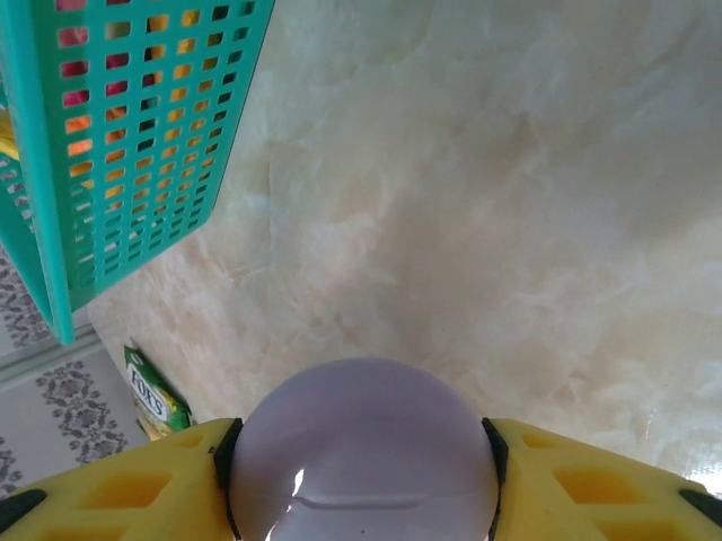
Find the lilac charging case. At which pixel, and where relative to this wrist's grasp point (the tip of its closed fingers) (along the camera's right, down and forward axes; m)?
(363, 445), offset (0.000, -0.008, -0.023)

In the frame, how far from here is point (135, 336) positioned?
1.835 feet

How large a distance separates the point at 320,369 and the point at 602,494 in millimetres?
50

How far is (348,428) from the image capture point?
0.07 metres

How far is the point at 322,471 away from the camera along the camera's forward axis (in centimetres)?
7.0

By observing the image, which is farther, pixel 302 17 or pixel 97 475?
pixel 302 17

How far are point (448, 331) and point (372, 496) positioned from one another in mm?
120

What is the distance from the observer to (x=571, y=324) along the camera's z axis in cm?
14.5

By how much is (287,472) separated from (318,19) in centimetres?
16.6

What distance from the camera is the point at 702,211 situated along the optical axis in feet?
0.36

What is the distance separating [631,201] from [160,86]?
6.33 inches

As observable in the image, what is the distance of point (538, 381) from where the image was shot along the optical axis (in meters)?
0.16

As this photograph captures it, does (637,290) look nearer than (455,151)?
Yes

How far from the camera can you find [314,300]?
0.806ft

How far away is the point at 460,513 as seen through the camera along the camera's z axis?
0.07 meters

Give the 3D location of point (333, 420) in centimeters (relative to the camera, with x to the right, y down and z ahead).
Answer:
(-0.5, 2.4, 7.2)

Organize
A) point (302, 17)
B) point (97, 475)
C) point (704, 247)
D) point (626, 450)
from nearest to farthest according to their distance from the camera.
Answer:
point (97, 475) < point (704, 247) < point (626, 450) < point (302, 17)

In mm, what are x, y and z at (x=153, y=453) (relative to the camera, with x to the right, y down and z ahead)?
(-35, 30, 74)
